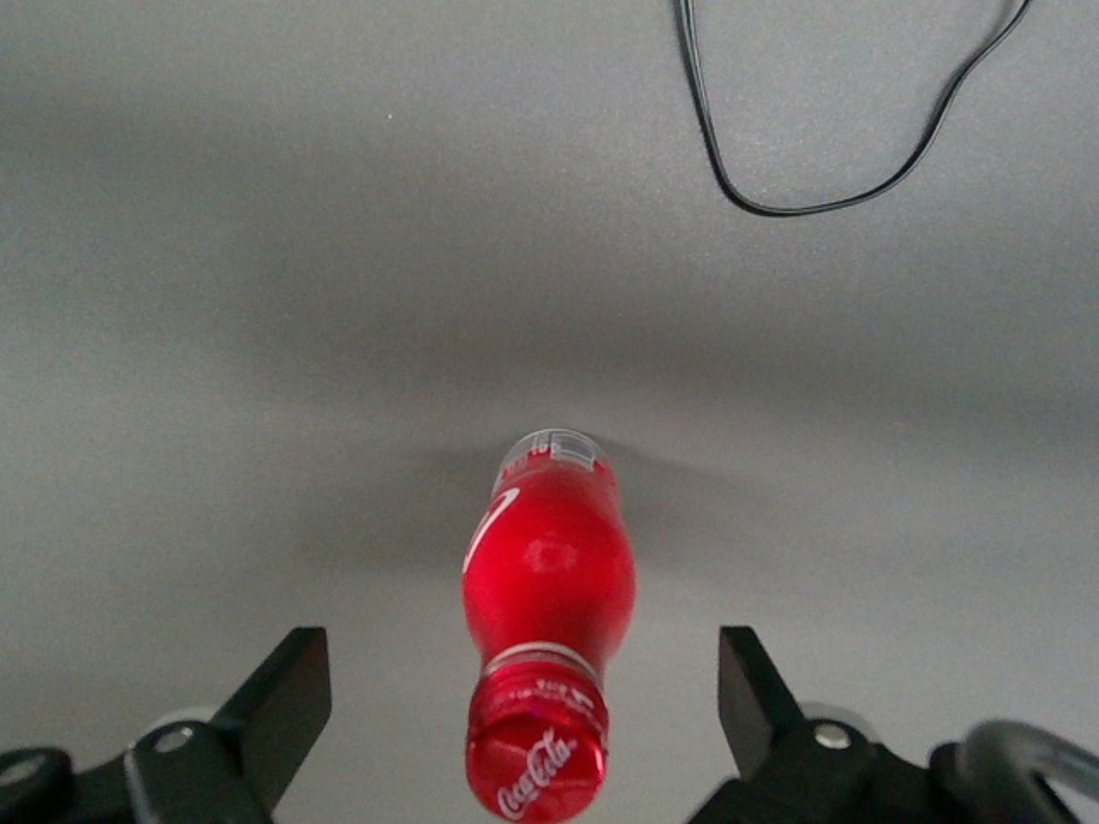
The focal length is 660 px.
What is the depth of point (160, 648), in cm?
31.3
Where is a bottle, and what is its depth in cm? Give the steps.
Location: (546, 570)
Endpoints: (470, 627), (628, 624)
Apparent span = √((628 - 470)² + (627 - 624)²) = 158 px
Actual span ≈ 4.4 cm
Depth = focal length × actual span / apparent span = 660 × 4.4 / 158 = 18.4 cm
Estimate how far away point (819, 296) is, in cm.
28.3
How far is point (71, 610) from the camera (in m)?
0.310
